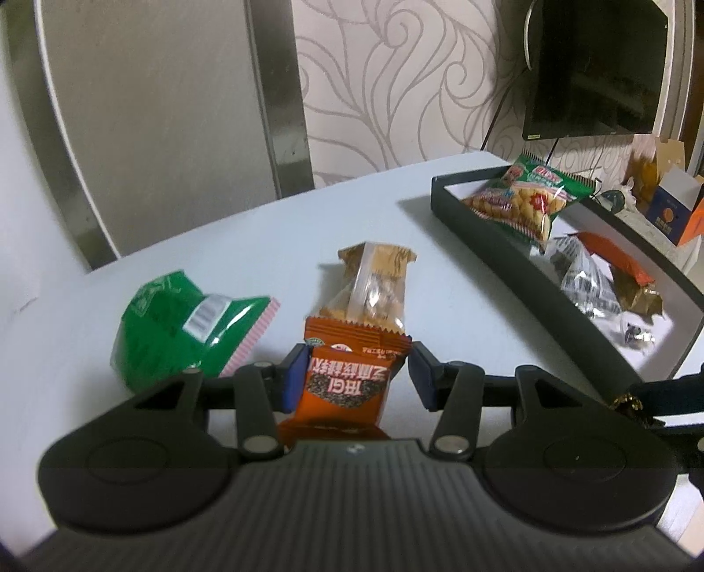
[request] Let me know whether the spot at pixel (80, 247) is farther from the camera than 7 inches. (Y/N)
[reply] Y
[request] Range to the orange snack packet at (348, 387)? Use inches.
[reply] approximately 5.2 inches
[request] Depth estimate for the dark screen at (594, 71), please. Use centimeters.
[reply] approximately 51.3 centimeters
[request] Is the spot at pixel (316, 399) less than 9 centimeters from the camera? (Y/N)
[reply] N
